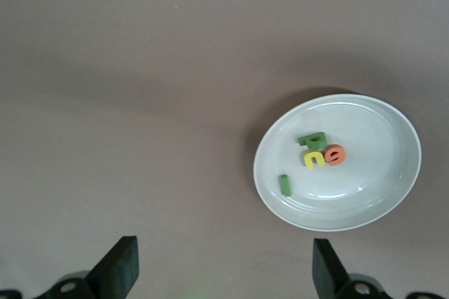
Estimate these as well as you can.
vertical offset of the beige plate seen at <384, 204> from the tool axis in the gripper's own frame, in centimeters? Down by 5.5 centimeters.
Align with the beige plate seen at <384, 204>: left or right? Right.
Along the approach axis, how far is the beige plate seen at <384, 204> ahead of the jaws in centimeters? About 21.5 centimeters.
